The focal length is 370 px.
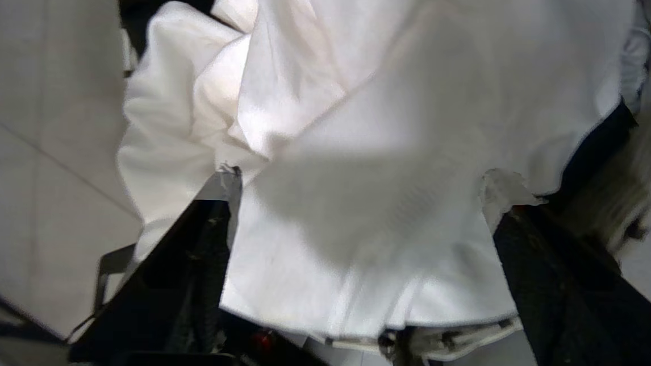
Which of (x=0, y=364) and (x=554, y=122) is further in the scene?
(x=0, y=364)

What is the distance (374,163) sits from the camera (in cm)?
12.1

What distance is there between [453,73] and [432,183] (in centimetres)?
3.5

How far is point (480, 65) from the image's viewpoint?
0.376ft

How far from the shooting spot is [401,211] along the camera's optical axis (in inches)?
4.94

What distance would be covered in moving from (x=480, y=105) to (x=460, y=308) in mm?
79

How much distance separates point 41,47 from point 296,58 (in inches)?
37.85

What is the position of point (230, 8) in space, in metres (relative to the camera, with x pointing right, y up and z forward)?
(-0.048, 0.088, 0.190)

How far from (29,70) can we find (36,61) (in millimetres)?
39

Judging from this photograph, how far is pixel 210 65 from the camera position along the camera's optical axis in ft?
0.639

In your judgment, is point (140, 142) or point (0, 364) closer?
point (140, 142)

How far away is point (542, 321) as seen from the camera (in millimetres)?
85

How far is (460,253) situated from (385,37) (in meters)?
0.080

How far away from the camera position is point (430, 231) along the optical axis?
0.129m

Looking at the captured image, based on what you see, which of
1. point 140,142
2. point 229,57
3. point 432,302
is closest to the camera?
point 432,302

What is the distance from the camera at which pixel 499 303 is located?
0.141m

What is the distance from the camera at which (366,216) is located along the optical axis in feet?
0.420

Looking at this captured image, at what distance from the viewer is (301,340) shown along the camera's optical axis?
417 mm

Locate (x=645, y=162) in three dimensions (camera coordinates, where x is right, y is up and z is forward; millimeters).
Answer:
(153, 10, 173)

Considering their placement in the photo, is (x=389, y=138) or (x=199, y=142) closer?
(x=389, y=138)

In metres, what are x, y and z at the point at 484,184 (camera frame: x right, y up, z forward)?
(0.051, 0.000, 0.118)

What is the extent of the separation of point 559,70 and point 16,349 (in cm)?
43.5

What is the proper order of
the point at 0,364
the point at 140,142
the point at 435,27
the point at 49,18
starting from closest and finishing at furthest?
the point at 435,27
the point at 140,142
the point at 0,364
the point at 49,18
